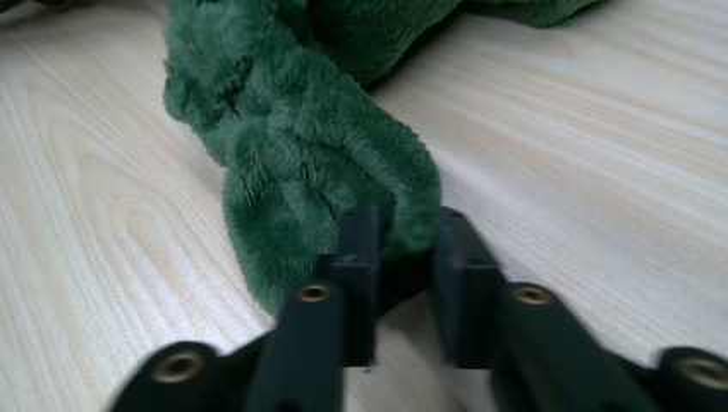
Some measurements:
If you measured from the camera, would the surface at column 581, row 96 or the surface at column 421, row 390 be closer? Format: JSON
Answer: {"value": "surface at column 421, row 390"}
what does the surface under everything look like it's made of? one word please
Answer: wood
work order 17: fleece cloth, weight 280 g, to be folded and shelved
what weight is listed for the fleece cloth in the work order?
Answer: 280 g
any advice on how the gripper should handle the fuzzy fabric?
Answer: pinch a fold firmly and lift it slowly so the soft material doesn't slip out.
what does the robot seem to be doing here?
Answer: grasping a green plush cloth
